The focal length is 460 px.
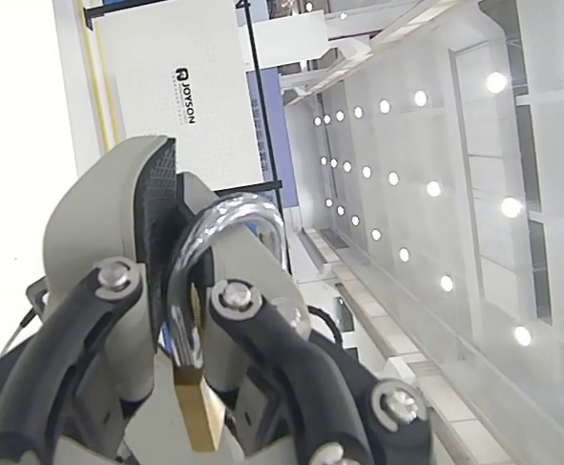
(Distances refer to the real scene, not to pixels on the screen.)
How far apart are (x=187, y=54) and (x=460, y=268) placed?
537.0cm

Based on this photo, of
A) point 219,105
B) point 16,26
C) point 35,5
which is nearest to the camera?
point 16,26

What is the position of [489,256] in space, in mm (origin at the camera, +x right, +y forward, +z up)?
(2671, 6603, -291)

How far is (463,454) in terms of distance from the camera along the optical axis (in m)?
6.833

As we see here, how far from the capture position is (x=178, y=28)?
3.087 meters

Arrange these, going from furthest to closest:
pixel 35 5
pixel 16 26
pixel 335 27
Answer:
pixel 335 27
pixel 35 5
pixel 16 26

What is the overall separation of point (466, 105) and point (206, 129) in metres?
4.308

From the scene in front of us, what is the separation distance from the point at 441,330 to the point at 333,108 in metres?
3.943

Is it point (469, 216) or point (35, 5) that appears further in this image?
point (469, 216)

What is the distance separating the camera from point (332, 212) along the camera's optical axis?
848.6cm

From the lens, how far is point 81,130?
9.183 ft

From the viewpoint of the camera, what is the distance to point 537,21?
502.3cm

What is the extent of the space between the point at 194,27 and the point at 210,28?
4.69 inches

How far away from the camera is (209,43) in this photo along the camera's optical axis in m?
3.123

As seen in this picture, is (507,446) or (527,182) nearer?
(527,182)

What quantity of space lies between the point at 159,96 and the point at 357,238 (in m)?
6.003

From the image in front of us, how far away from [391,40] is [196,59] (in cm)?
463.0

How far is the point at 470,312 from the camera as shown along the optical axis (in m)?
7.131

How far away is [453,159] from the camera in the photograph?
22.048 feet

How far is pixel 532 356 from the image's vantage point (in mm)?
6250

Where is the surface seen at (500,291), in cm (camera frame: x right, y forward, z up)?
(276.8, 654.2, -73.9)

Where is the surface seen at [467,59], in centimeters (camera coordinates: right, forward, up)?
(234.4, 608.4, 219.8)

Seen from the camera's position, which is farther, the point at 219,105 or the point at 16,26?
the point at 219,105
